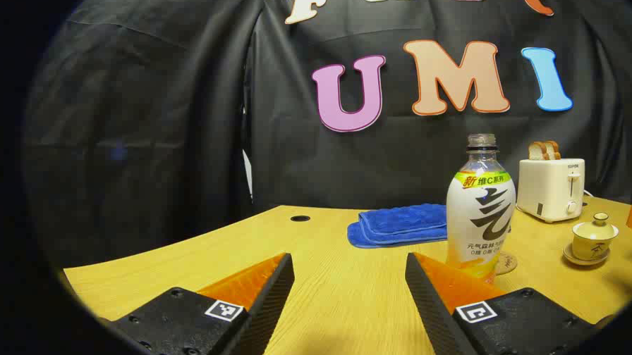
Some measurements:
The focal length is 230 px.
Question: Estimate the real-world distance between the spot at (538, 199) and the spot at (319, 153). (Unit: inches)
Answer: 29.6 inches

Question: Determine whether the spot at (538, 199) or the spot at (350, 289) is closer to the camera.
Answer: The spot at (350, 289)

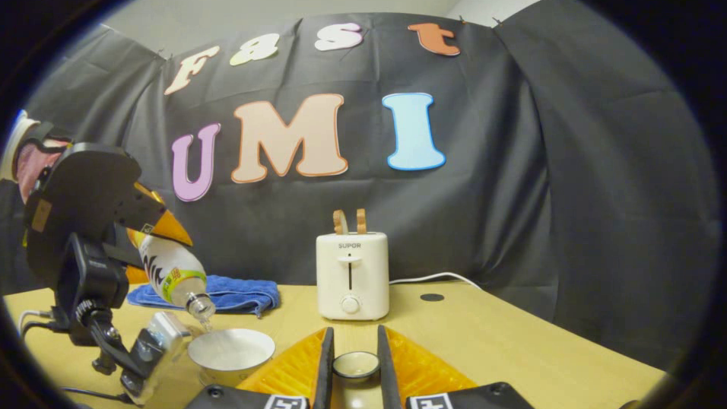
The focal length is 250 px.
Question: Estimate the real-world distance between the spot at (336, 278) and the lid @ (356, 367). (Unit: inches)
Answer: 11.8 inches

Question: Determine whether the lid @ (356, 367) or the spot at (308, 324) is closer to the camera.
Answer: The lid @ (356, 367)

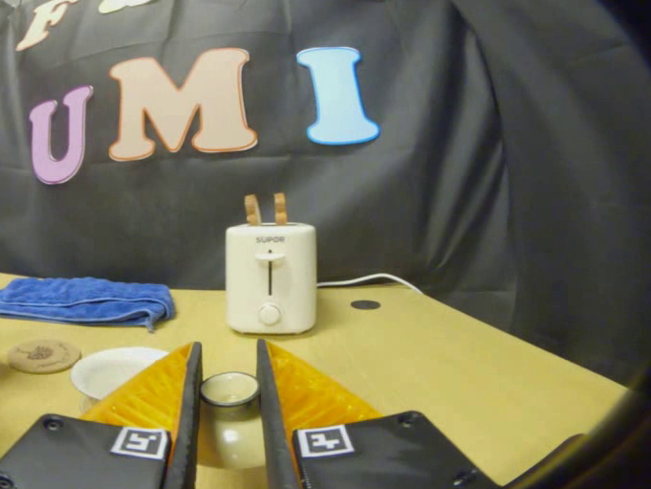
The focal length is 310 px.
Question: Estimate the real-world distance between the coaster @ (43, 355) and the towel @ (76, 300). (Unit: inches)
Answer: 7.0 inches

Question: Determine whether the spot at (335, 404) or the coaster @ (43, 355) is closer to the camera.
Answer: The spot at (335, 404)

